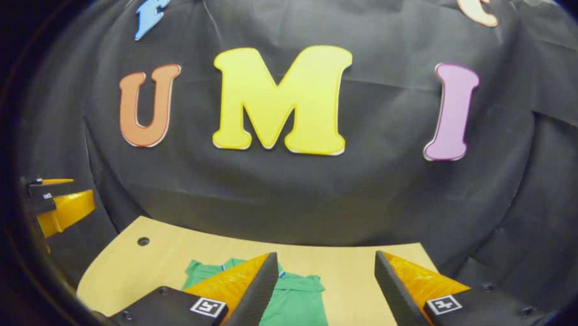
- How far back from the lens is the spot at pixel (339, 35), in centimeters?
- 41.7 centimeters
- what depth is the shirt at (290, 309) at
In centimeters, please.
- 38.1 centimeters
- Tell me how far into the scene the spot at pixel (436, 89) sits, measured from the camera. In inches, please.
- 15.9 inches
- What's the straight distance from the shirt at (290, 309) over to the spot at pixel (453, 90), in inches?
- 30.5 inches
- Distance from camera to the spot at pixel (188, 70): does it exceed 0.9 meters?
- no
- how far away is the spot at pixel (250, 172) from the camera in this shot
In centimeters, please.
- 55.1 centimeters
